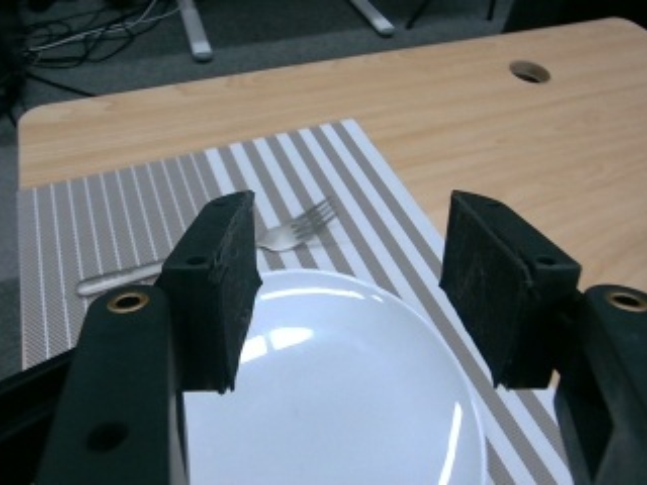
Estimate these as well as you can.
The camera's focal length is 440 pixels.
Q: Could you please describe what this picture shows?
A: A robot gripper is held above a wooden table set with a white plate and a metal fork on a striped placemat.
Q: Depth estimate for the fork at (x=284, y=237), please. Measure in millimeters. No need to be exact.
A: 341 mm
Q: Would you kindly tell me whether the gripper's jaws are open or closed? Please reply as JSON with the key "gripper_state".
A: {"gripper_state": "open"}
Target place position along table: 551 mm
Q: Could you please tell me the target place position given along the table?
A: The target place position along the table is 551 mm.
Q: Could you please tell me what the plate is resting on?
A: The plate is on a striped placemat.
